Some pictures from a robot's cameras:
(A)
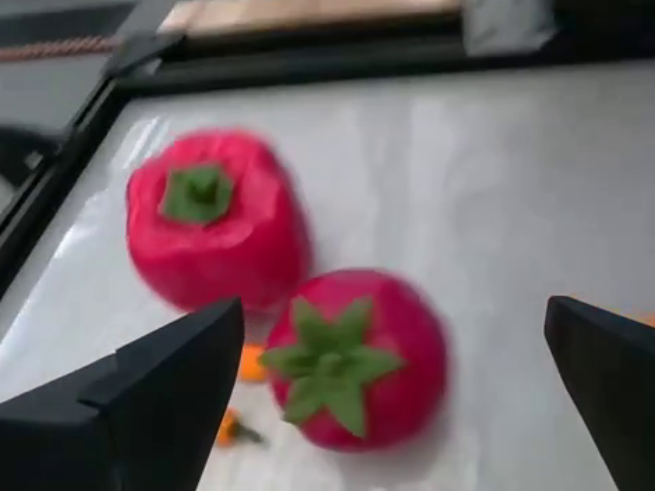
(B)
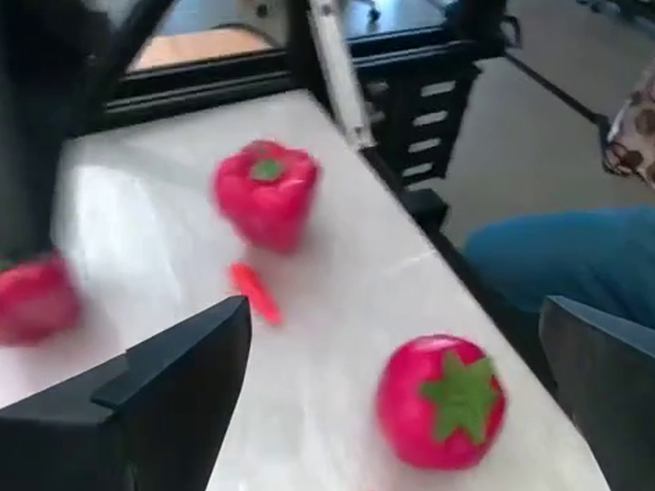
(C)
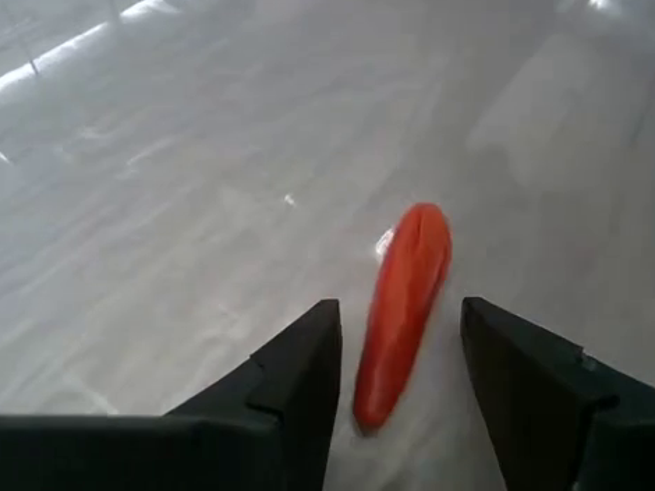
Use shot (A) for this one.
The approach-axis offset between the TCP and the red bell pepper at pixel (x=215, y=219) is 0.07 metres.
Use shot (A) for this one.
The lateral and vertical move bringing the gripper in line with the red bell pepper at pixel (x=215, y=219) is 0.06 metres to the left and 0.01 metres up.
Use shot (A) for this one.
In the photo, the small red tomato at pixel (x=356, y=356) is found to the left of the gripper.
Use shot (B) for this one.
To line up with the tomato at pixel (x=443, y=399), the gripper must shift right.
